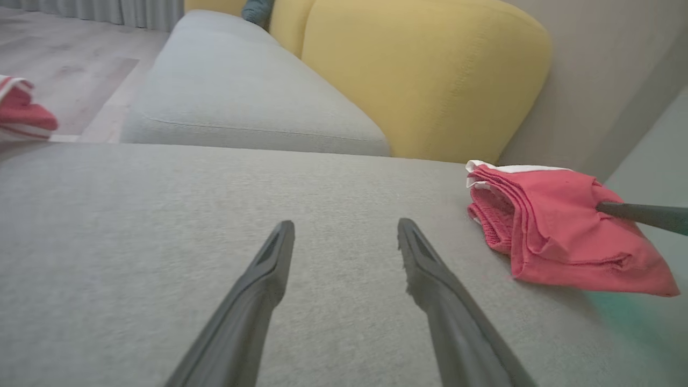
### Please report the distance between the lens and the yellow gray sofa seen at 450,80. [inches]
roughly 22.3 inches

